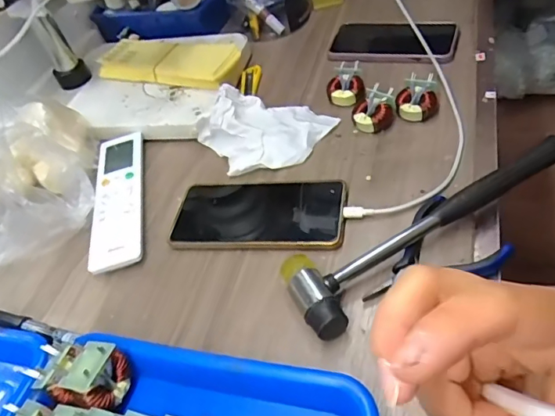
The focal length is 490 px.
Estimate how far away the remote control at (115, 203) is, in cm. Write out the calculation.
Edges: (115, 138), (115, 270)
Actual span across the line of sight ≈ 13.8 cm
Apparent span = 270 − 138 = 132 px
Distance from the camera = focal length × actual span / apparent span = 490 × 13.8 / 132 = 51.2 cm
